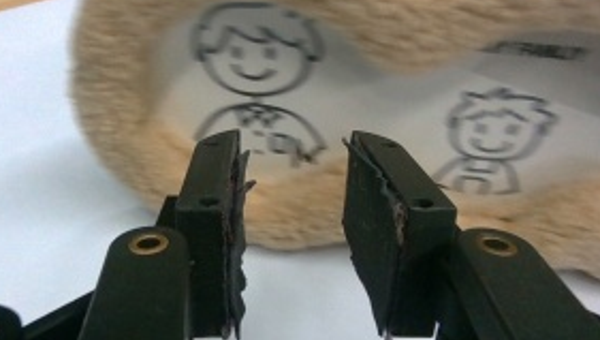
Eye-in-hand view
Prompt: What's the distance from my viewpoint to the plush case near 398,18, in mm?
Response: 132 millimeters.

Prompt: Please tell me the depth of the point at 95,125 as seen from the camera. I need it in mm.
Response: 159 millimeters.

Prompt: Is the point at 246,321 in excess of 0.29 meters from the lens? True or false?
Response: False.

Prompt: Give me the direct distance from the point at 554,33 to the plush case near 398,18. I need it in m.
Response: 0.051 meters.

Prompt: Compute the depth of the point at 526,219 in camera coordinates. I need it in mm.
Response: 184 millimeters.

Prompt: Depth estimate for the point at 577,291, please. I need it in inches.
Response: 7.8 inches.

